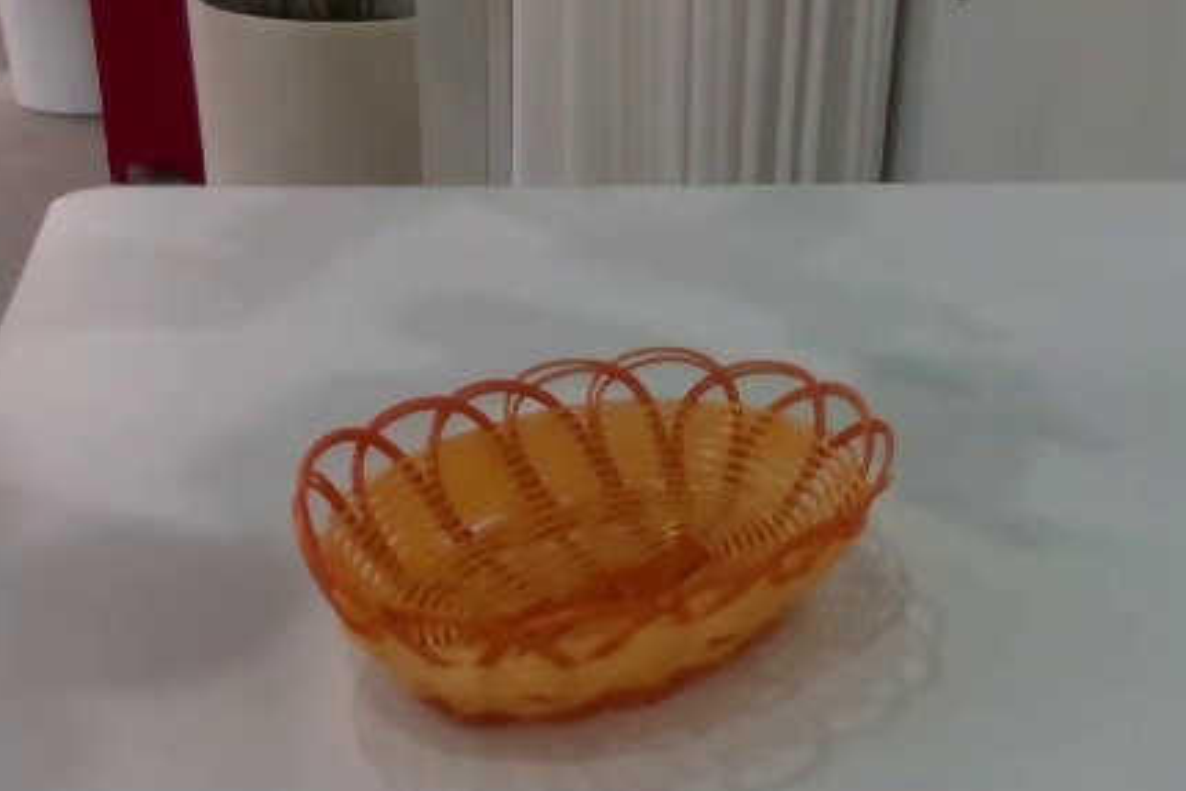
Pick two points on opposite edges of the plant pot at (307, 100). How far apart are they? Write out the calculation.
Actual span ≈ 29.1 cm
Edge pixels: (197, 81), (417, 81)
Span in pixels = 417 - 197 = 220 px
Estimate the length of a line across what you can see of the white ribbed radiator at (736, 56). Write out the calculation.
Actual span ≈ 40.5 cm
Edge pixels: (514, 56), (892, 56)
Span in pixels = 892 - 514 = 378 px
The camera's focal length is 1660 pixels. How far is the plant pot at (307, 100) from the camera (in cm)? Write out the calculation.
Distance = focal length · actual span / span in pixels = 1660 · 29.1 / 220 = 219.6 cm
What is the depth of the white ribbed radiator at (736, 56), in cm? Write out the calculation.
Distance = focal length · actual span / span in pixels = 1660 · 40.5 / 378 = 177.9 cm
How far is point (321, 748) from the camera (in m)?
0.409
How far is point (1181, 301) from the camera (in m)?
0.735
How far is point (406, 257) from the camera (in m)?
0.729
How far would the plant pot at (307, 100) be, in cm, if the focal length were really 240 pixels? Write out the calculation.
Distance = focal length · actual span / span in pixels = 240 · 29.1 / 220 = 31.7 cm
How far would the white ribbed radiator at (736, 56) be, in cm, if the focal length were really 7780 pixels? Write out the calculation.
Distance = focal length · actual span / span in pixels = 7780 · 40.5 / 378 = 833.6 cm
